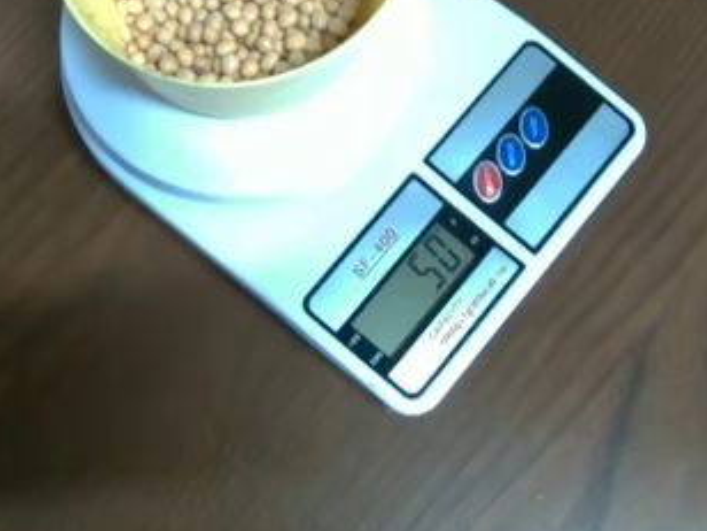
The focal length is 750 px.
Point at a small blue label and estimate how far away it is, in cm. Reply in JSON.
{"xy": [533, 120], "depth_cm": 28.5}
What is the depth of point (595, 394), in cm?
28.3
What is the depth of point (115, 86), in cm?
27.6
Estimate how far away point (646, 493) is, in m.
0.275
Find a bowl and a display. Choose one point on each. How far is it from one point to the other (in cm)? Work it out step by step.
Bowl: pixel (267, 97), depth ≈ 24.3 cm
Display: pixel (432, 272), depth ≈ 27.8 cm
Difference in the image plane ≈ 8.1 cm
Depth difference = 27.8 - 24.3 = 3.5 cm
Distance = √(difference in the image plane² + depth difference²) = √(8.1² + 3.5²) = 8.8 cm
